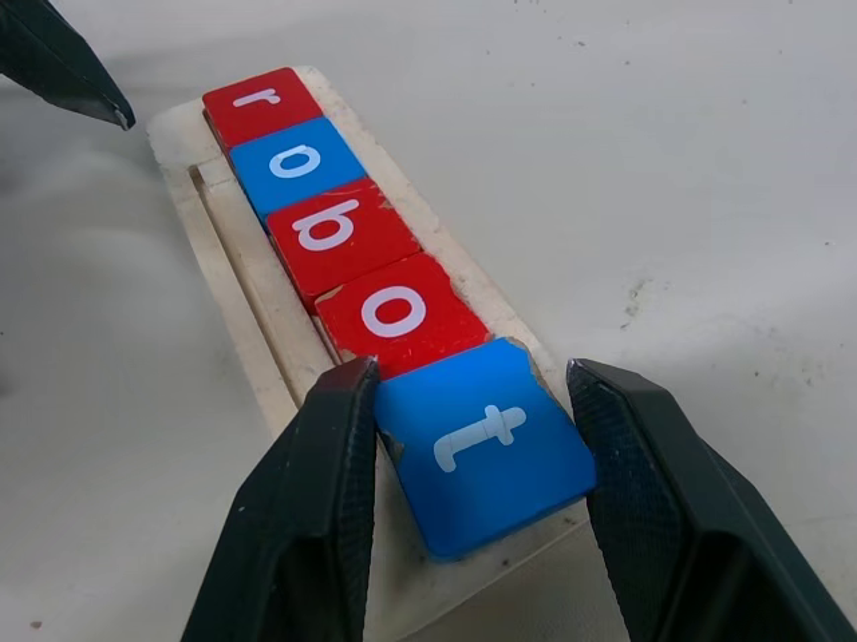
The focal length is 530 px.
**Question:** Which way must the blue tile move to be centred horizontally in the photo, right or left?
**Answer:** right

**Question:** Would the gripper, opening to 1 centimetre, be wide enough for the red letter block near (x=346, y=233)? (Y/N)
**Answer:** N.

